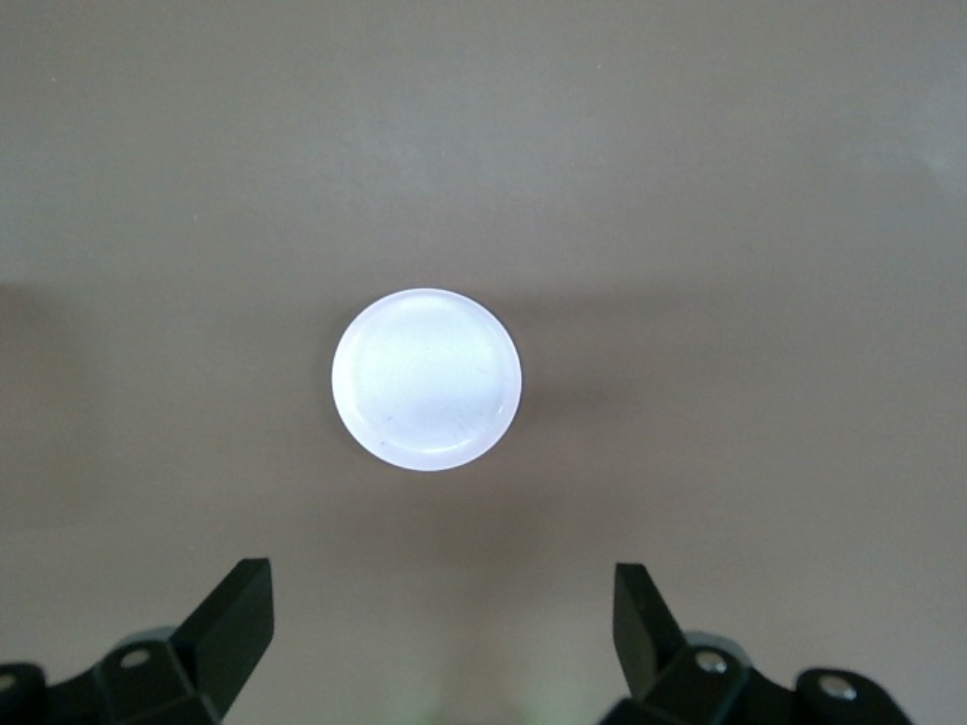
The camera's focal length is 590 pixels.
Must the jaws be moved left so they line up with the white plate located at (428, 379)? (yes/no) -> yes
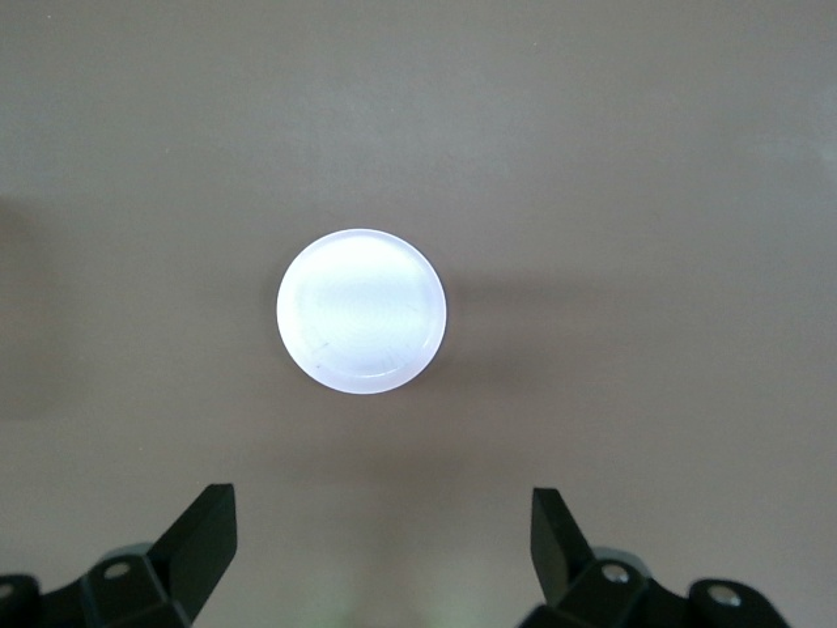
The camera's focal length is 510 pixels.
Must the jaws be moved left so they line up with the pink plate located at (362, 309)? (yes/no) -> yes
